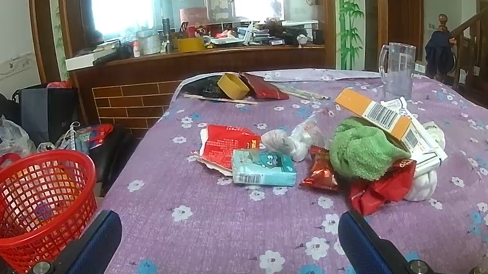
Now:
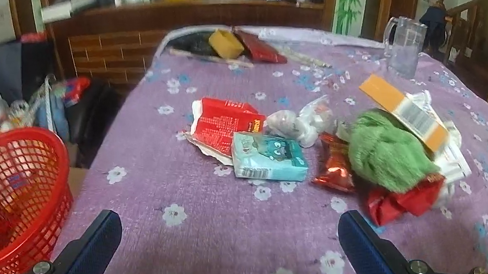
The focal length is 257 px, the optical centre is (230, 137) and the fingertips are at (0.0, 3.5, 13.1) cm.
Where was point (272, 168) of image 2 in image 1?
[264, 174]
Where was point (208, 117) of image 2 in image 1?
[213, 141]
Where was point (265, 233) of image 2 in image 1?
[257, 225]
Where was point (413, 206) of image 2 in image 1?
[390, 192]
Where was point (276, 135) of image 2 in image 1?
[270, 151]
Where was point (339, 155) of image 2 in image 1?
[323, 160]
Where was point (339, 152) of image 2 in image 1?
[323, 158]
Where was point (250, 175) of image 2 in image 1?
[245, 180]
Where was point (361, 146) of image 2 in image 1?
[337, 147]
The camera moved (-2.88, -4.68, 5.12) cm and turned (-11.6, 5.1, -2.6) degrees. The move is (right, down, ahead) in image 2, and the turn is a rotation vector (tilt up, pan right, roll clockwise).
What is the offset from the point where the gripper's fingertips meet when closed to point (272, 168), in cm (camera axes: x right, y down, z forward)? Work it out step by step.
In image 1: (264, 174)
Lens distortion: small
Corrected for the turn = (264, 174) rotated by (11.6, -5.1, 2.6) degrees = (240, 123)
Shift in y = 123 - 168 = -45 px
Pixels from centre = 123 - 137 = -14 px
Depth = (focal length * move down - pixels from centre * move ahead) / shift = (257 * (-4.68) - (-14) * 5.12) / (-45) = (-1202.76 - (-71.68)) / (-45) = -1131.08 / (-45) = 25.1 cm
Right of the camera = (x - centre x) * depth / focal length = (272 - 230) * 25.1 / 257 = 4.1 cm
Down from the camera = (y - centre y) * depth / focal length = (168 - 137) * 25.1 / 257 = 3.0 cm
Offset = (right, down, depth) - fingertips = (4.1, 3.0, 25.1) - (0.0, 3.5, 13.1) = (4.1, -0.5, 12.0) cm
Between the fingers? no
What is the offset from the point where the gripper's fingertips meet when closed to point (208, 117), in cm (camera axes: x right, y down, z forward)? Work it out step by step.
In image 1: (213, 141)
Lens distortion: small
Corrected for the turn = (213, 141) rotated by (11.6, -5.1, 2.6) degrees = (190, 87)
Shift in y = 87 - 117 = -30 px
Pixels from centre = 87 - 137 = -50 px
Depth = (focal length * move down - pixels from centre * move ahead) / shift = (257 * (-4.68) - (-50) * 5.12) / (-30) = (-1202.76 - (-256)) / (-30) = -946.76 / (-30) = 31.6 cm
Right of the camera = (x - centre x) * depth / focal length = (208 - 230) * 31.6 / 257 = -2.7 cm
Down from the camera = (y - centre y) * depth / focal length = (117 - 137) * 31.6 / 257 = -2.5 cm
Offset = (right, down, depth) - fingertips = (-2.7, -2.5, 31.6) - (0.0, 3.5, 13.1) = (-2.7, -6.0, 18.5) cm
Between the fingers? no
